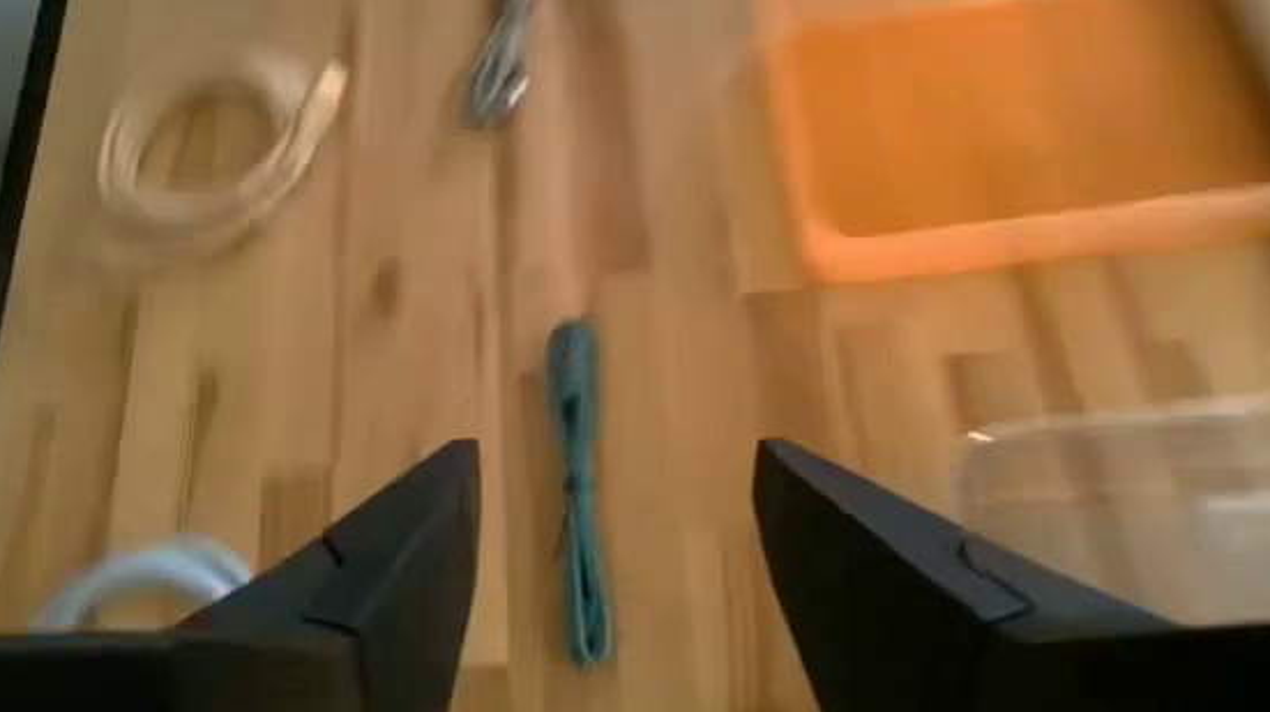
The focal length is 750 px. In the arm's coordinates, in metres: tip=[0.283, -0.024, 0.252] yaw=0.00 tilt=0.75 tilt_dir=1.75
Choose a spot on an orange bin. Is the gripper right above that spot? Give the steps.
Orange bin: at (1022, 72)
Where the gripper would land: (672, 582)
Gap right in the image ~ 0.208 m
Gap up in the image ~ 0.265 m
Image right, in the arm's axes = (cos(yaw), sin(yaw)) = (cos(0.00), sin(0.00)) = (1.000, 0.000)
Image up, in the arm's axes = (-sin(yaw), cos(yaw)) = (0.000, 1.000)
Move = gap right * image right + gap up * image up = 0.208 * (1.000, 0.000) + 0.265 * (0.000, 1.000) = (0.208, 0.265) m
Target = tip + move = (0.283, -0.024) + (0.208, 0.265) = (0.491, 0.241) m
Distance to move = sqrt(0.208**2 + 0.265**2) = 0.337 m
Lined up (within 0.02 m)? 0.337 >= 0.02, so no
